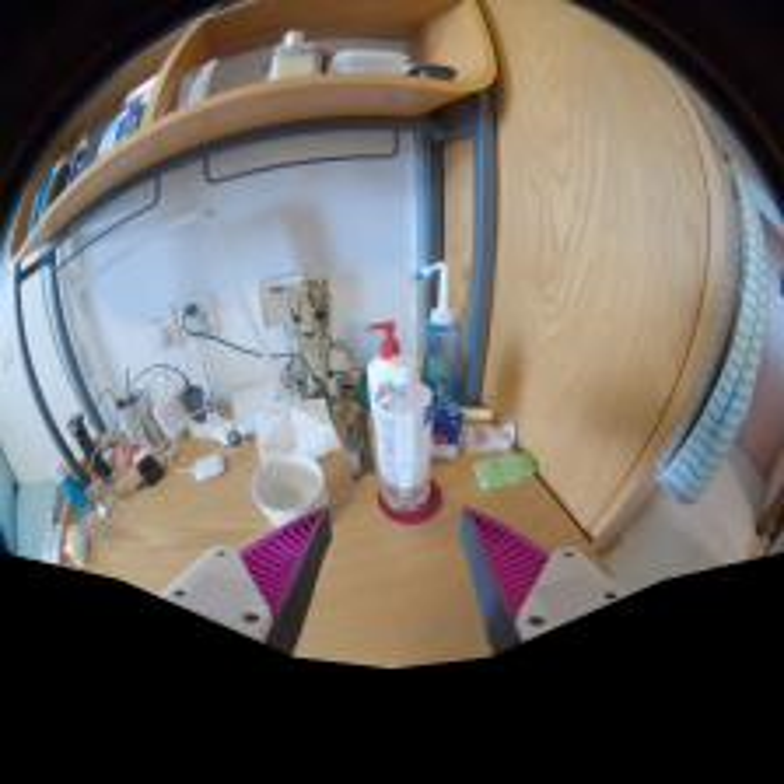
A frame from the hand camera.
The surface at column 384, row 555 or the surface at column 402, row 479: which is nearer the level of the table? The surface at column 384, row 555
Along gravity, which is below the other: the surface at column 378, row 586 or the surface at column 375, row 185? The surface at column 378, row 586
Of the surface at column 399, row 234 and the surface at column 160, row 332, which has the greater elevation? The surface at column 399, row 234
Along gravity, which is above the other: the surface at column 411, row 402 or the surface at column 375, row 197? The surface at column 375, row 197
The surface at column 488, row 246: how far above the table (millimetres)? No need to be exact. Approx. 287 millimetres
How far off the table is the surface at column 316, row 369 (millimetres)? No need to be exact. Approx. 97 millimetres
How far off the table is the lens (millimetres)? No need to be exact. Approx. 350 millimetres
